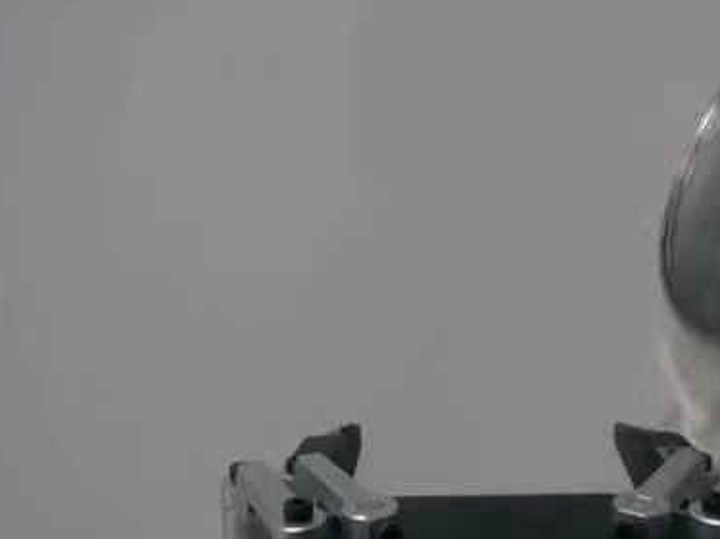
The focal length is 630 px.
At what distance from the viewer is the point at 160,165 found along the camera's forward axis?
0.603 metres

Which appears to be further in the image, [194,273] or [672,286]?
[194,273]

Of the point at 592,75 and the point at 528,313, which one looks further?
the point at 528,313

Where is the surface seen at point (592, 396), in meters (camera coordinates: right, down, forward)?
(0.227, 0.124, 0.589)

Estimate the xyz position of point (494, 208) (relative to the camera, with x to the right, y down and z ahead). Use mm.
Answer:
(123, -55, 563)

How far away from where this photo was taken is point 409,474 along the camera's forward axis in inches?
24.79

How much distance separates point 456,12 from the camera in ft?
1.734

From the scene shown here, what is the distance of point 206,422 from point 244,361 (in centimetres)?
8.0

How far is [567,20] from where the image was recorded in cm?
51.4

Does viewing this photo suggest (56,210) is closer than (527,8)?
No

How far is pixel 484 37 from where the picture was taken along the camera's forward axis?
529 millimetres

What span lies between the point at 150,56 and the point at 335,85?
0.162 m

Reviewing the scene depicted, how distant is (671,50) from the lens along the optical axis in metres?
0.506

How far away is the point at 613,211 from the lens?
546 mm

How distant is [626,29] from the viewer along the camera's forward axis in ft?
1.667

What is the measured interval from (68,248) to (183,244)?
0.110 meters

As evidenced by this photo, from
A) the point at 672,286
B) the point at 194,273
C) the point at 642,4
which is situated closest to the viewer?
the point at 672,286

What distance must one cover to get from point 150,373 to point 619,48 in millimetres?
533

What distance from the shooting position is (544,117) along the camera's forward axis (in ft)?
1.760

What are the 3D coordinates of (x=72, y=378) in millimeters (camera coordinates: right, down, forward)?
(-282, 109, 669)

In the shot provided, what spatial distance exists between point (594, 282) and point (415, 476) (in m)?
0.262

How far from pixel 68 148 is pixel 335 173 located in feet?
0.787

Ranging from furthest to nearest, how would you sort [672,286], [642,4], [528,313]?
[528,313]
[642,4]
[672,286]
